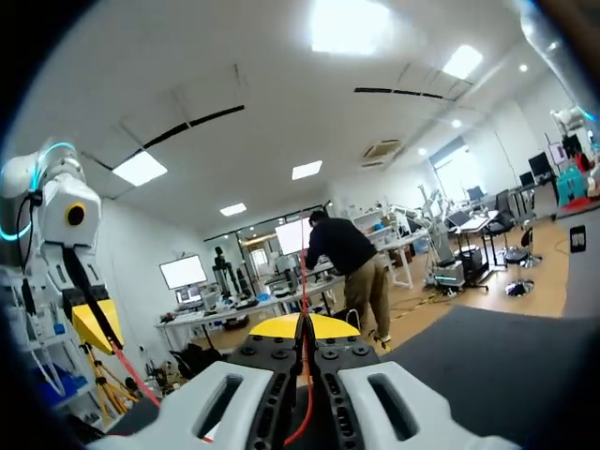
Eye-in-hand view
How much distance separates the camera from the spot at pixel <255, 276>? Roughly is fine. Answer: 5.0 m or so.
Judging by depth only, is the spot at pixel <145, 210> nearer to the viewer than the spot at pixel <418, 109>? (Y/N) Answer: N
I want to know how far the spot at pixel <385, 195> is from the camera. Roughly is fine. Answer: It's 4.9 m away.
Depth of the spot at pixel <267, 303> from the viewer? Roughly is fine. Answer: Depth: 1.8 m.
